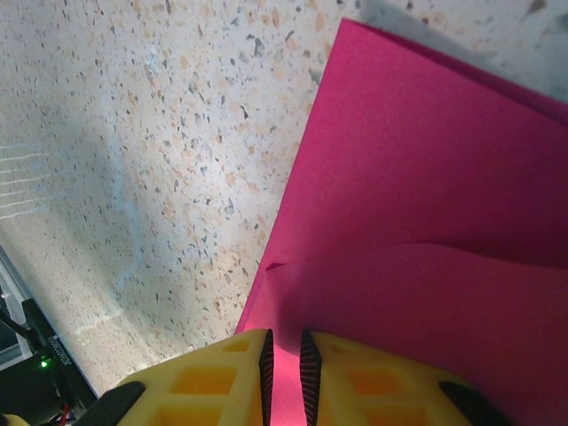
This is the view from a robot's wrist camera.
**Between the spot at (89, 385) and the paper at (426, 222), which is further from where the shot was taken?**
spot at (89, 385)

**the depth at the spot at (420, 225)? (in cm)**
6.1

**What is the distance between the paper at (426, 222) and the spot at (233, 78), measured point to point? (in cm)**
5.6

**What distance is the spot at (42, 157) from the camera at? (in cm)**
21.3

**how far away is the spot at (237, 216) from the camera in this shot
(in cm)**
9.8

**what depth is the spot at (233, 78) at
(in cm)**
8.4

